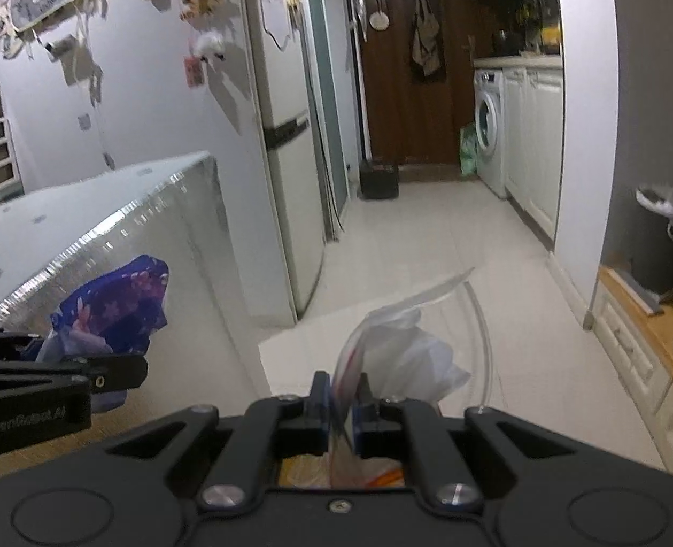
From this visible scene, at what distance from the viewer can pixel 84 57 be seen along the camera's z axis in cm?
104.0

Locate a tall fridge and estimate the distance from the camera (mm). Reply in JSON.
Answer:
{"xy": [282, 153], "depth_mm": 1263}

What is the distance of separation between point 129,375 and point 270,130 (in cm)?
112.8

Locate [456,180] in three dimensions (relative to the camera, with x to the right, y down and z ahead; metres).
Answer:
(0.899, -0.701, 2.855)

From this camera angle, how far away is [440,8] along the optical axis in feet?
8.399

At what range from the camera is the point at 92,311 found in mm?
179

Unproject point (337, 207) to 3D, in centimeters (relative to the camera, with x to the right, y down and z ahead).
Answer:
(0.5, -35.6, 212.1)

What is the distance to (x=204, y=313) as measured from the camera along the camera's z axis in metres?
0.553

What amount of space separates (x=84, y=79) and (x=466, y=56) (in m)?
2.721

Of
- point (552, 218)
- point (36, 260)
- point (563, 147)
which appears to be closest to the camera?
point (36, 260)

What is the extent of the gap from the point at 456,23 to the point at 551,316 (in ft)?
8.183

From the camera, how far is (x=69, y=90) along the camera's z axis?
1100 mm

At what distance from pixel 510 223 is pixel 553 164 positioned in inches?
23.44

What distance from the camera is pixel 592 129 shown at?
106.2 centimetres

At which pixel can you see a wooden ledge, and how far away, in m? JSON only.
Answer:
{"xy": [667, 334], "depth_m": 0.765}

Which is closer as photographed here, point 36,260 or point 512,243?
point 36,260

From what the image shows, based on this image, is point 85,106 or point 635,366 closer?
point 635,366

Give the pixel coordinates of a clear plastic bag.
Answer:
(405,345)

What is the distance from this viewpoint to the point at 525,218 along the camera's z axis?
6.711ft

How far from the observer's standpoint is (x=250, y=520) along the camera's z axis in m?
0.050
